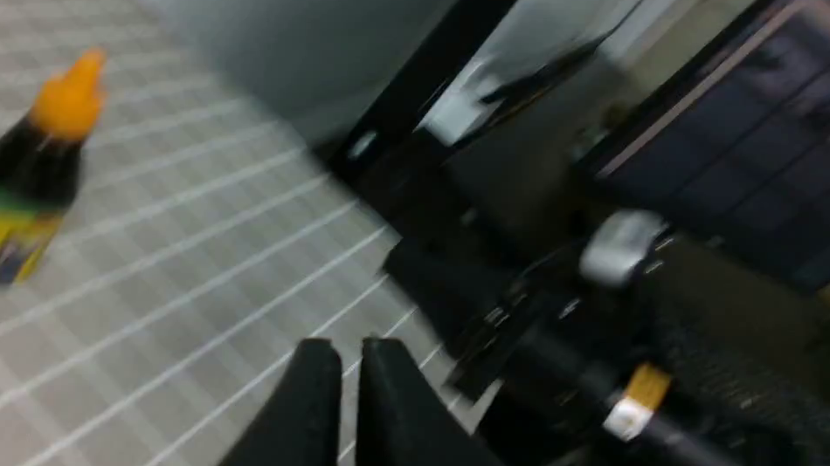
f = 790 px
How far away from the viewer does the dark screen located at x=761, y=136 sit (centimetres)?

Looks like 109.2cm.

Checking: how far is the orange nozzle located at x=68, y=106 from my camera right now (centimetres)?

Maybe 42.8cm.

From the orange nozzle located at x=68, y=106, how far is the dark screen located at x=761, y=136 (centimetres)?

Best guess: 98.7cm.

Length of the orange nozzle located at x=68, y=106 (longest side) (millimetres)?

around 55mm

